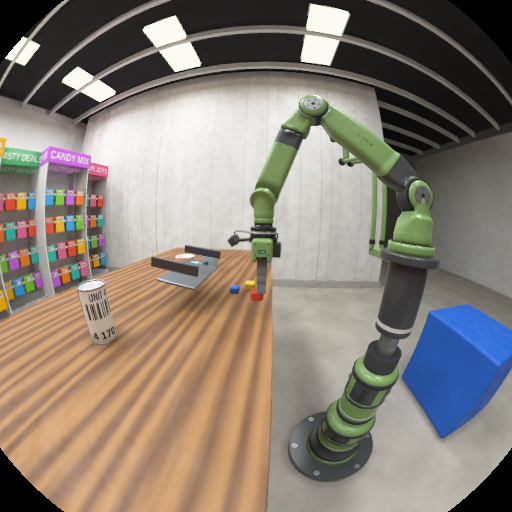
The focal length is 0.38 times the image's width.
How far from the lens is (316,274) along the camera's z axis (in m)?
2.788

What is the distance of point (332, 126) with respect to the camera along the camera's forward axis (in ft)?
1.157

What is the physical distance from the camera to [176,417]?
18.3cm

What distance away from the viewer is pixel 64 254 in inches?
70.49

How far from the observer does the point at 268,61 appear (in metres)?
1.918

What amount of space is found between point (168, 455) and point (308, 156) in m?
3.004

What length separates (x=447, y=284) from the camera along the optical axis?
2.636m

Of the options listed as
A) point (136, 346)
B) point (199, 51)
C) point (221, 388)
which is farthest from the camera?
point (199, 51)

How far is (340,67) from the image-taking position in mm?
1791

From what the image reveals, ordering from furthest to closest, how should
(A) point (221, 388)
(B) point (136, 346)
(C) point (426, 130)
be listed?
1. (C) point (426, 130)
2. (B) point (136, 346)
3. (A) point (221, 388)

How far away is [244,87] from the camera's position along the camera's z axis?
2.283 metres

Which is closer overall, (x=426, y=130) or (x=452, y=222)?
(x=426, y=130)

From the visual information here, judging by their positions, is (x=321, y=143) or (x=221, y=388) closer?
(x=221, y=388)

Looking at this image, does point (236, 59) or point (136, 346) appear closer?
point (136, 346)

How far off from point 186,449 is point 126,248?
363.6 centimetres

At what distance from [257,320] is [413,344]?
1750 mm

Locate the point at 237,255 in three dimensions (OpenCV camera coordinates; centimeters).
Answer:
(-12.7, -0.3, 131.6)

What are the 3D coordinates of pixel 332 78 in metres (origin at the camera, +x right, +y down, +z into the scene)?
(1.306, -3.031, 2.110)

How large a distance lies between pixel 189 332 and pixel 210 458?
29.8 centimetres

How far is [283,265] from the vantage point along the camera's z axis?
2799 mm

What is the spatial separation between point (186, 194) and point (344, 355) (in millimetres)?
2841

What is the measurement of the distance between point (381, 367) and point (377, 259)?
2.796m

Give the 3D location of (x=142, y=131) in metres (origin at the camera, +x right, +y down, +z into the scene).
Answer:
(-2.028, -2.225, 2.523)
